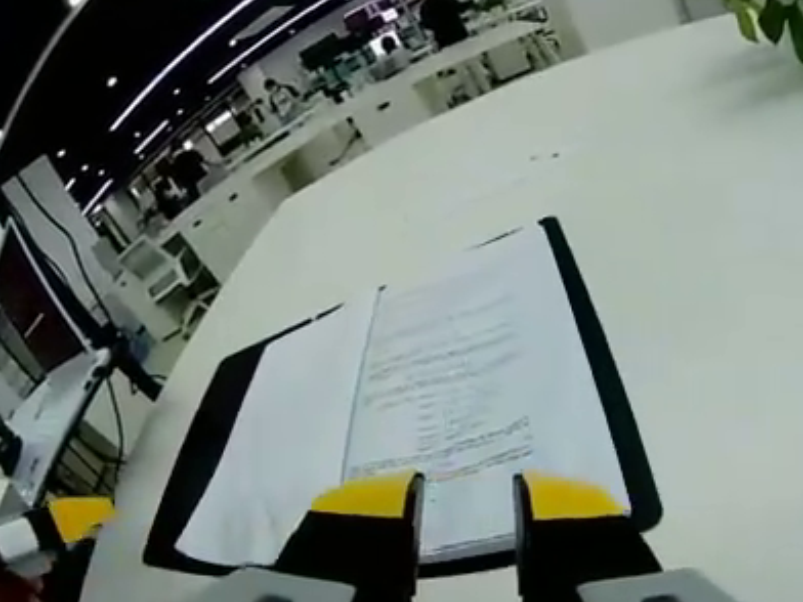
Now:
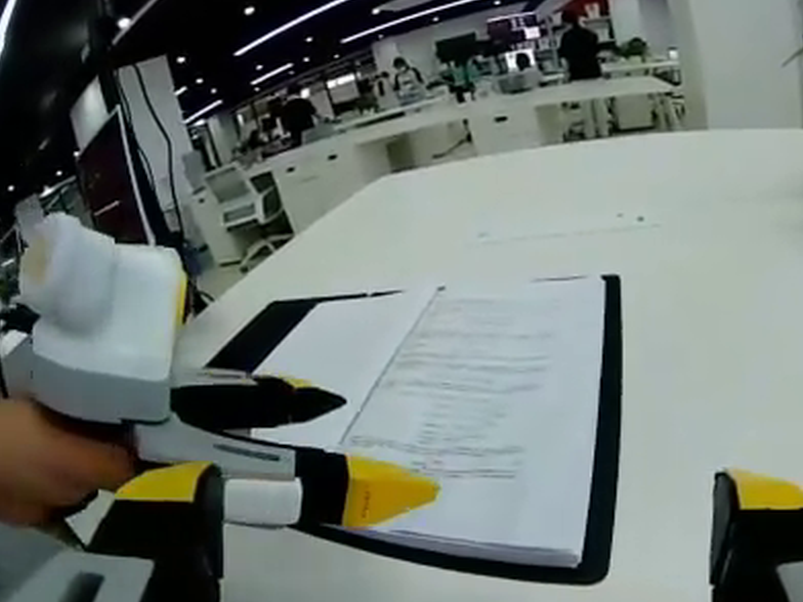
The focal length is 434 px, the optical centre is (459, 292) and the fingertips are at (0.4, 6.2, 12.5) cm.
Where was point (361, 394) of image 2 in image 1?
[343, 422]
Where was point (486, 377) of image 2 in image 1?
[461, 361]
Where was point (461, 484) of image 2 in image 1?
[481, 477]
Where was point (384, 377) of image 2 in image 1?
[359, 397]
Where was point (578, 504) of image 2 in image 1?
[606, 455]
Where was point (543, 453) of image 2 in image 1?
[550, 417]
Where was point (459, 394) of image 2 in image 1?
[441, 387]
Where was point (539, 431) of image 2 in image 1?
[537, 396]
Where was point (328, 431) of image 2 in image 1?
[325, 471]
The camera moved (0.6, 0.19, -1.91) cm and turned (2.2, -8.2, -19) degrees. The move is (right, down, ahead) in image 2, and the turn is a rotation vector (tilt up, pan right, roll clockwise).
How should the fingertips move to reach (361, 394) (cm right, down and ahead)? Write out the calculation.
In image 1: (343, 422)
Lens distortion: small
Corrected for the turn = (343, 422) rotated by (-2.2, 8.2, 19) degrees = (368, 401)
Disparity in x = 368 - 361 = 7 px, too small to triangulate
Depth by eye ~ 35.6 cm
Right of the camera ~ -8.3 cm
Down from the camera ~ 8.7 cm
From the fingertips = (right, down, depth) - fingertips = (-8.3, 8.7, 35.6) - (0.4, 6.2, 12.5) = (-8.7, 2.5, 23.1) cm
If I closed now, would that point be between the fingertips? no
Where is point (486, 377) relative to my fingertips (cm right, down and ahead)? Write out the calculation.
In image 1: (461, 361)
Lens distortion: too large to triangulate
Depth by eye ~ 33.6 cm
Right of the camera = (x - centre x) * depth / focal length = (486 - 459) * 33.6 / 434 = 2.1 cm
Down from the camera = (y - centre y) * depth / focal length = (377 - 292) * 33.6 / 434 = 6.6 cm
From the fingertips = (right, down, depth) - fingertips = (2.1, 6.6, 33.6) - (0.4, 6.2, 12.5) = (1.7, 0.4, 21.1) cm
If I closed now, would that point be between the fingertips? no
